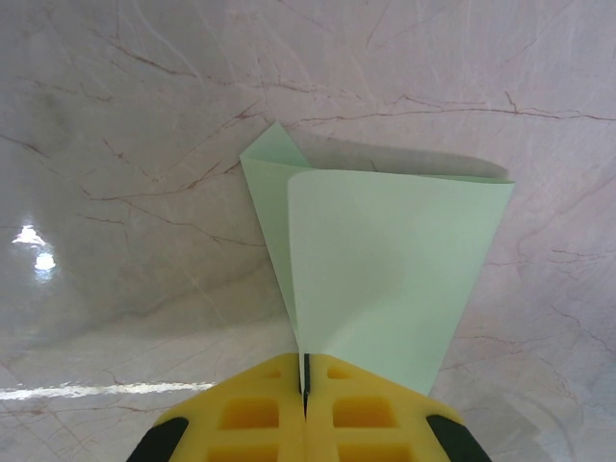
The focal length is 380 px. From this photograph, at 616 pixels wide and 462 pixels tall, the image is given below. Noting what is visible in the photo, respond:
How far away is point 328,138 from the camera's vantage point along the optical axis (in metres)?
0.088

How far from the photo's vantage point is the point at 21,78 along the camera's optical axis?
0.064m

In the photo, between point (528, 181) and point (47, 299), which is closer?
point (47, 299)

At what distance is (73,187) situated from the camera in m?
0.074

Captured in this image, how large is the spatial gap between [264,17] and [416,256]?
0.076m

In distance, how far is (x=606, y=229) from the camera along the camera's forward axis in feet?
0.481

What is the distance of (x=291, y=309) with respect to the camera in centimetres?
10.8

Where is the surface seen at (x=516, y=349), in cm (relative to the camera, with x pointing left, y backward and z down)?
(-9.4, -16.4, 5.2)

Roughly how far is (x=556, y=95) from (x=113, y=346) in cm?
13.8

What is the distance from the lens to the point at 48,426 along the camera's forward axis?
0.097 meters

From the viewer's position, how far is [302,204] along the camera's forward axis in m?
0.093

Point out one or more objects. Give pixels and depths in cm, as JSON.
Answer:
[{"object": "sheet", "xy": [385, 270], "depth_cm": 11.2}]

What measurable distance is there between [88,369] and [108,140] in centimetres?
5.9

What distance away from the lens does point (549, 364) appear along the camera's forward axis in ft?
0.599

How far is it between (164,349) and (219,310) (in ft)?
0.059

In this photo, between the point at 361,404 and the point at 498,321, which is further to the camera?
the point at 498,321

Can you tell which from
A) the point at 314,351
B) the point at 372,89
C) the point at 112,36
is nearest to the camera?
the point at 112,36

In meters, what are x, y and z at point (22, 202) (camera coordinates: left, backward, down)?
(0.054, -0.072, -0.006)
